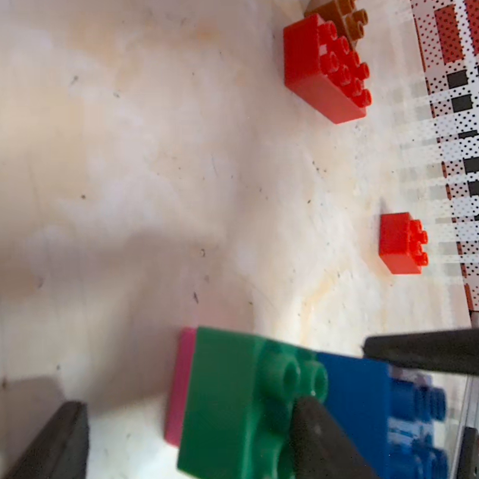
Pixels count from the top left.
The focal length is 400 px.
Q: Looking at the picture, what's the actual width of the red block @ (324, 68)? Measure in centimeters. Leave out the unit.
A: 3.7
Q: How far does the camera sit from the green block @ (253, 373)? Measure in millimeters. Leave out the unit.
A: 92
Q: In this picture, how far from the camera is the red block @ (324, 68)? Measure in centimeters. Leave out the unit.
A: 19.9
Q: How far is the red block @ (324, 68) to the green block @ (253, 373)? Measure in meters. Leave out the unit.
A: 0.154
